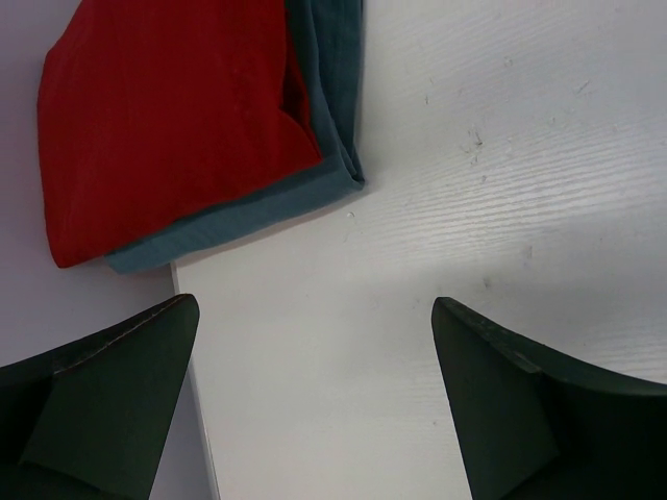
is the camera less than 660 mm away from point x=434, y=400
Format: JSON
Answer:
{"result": true}
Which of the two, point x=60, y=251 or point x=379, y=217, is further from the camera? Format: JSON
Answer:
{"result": "point x=60, y=251"}
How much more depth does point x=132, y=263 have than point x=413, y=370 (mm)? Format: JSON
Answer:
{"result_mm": 70}
